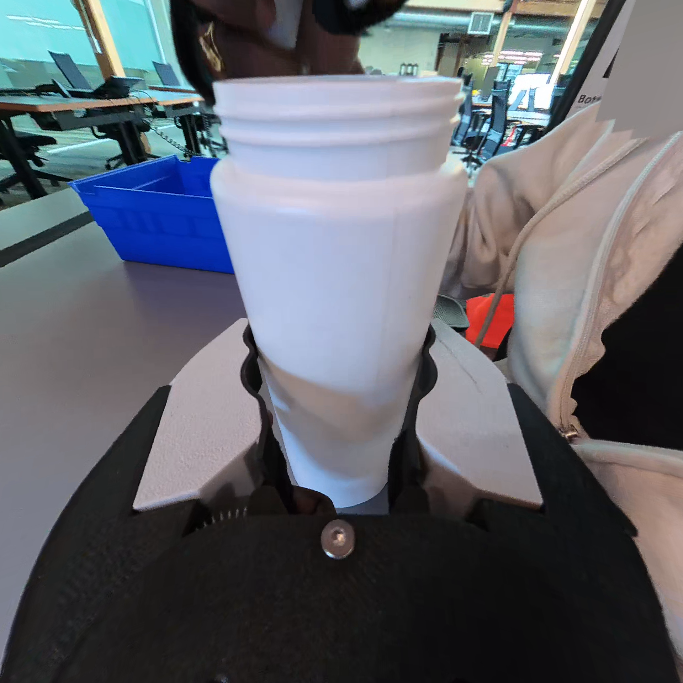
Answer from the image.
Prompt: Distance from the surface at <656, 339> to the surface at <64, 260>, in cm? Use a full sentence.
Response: In the real scene, the surface at <64, 260> and the surface at <656, 339> are separated by 62.4 cm, point to point.

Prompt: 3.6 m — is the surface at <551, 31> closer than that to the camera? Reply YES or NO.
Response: NO

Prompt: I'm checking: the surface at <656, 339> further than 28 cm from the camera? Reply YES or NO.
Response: NO

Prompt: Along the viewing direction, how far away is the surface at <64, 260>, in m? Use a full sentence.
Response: The range from the camera to the surface at <64, 260> is 0.408 m.

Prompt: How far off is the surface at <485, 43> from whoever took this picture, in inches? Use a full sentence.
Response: The camera sees the surface at <485, 43> at a depth of 195.6 in.

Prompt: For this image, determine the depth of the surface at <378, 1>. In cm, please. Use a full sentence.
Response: Looking through the camera, the surface at <378, 1> is about 10.1 cm away.

